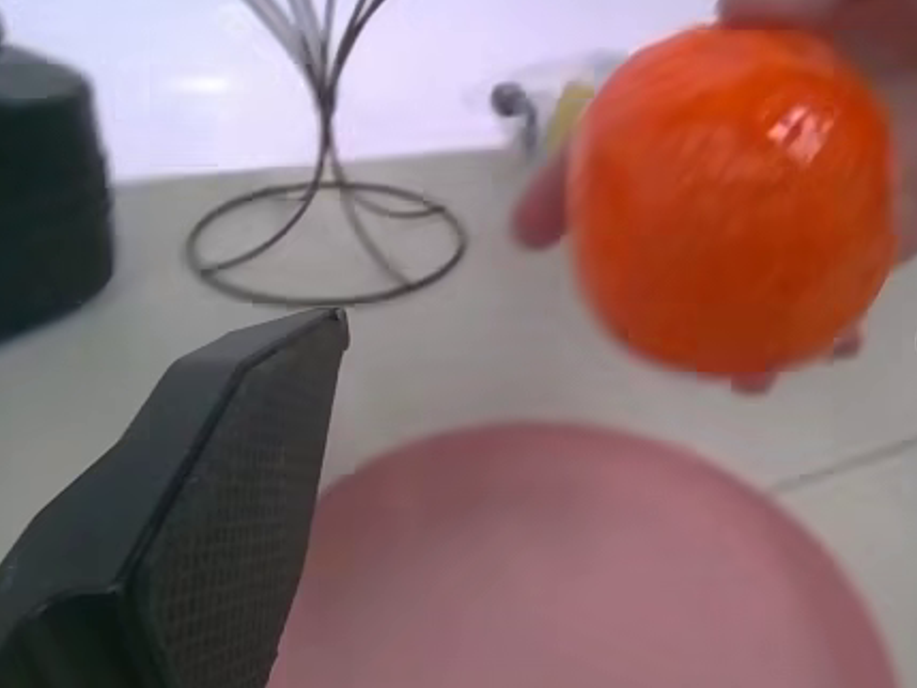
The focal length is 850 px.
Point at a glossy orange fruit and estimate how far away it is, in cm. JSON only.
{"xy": [734, 152], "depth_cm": 12.2}
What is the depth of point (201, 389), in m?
0.073
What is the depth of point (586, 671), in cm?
25.7
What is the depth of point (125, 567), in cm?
5.7
